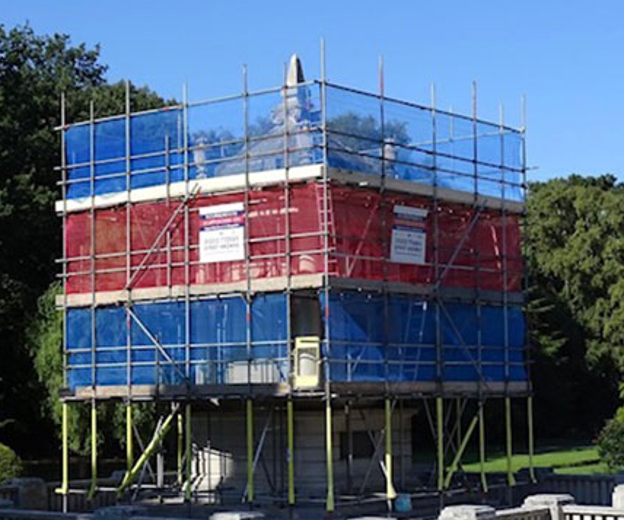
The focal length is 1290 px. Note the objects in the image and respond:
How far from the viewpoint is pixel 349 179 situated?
85.0 feet

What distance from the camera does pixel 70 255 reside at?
3049 centimetres

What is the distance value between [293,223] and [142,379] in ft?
16.9

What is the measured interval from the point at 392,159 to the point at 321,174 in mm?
2761

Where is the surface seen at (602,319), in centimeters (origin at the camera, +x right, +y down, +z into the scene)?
(1758, 361, 7790)

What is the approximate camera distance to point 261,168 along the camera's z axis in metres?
27.0

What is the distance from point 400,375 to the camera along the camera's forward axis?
26.8 metres

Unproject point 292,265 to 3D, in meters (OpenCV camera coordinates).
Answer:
(-0.40, 0.12, 26.52)

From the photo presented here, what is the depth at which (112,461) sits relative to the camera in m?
47.9

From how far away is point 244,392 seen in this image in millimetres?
25346

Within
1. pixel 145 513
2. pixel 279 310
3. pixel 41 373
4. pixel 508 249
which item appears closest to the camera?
pixel 145 513

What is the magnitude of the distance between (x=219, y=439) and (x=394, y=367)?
4518 mm

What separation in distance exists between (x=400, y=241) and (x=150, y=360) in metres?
6.05

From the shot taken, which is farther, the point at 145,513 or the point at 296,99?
the point at 296,99

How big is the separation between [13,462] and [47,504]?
16.1ft

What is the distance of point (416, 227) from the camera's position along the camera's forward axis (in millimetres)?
27760

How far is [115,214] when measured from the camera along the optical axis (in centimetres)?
2942

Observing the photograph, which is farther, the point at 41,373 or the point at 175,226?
the point at 41,373

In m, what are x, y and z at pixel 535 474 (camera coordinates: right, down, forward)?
(4.97, 4.76, 28.55)

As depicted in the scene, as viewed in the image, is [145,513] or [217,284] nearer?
[145,513]

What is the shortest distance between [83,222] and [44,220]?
14176 mm

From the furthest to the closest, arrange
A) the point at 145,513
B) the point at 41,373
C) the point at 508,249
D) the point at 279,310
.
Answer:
the point at 41,373 → the point at 508,249 → the point at 279,310 → the point at 145,513

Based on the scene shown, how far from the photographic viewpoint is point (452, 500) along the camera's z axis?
27051mm
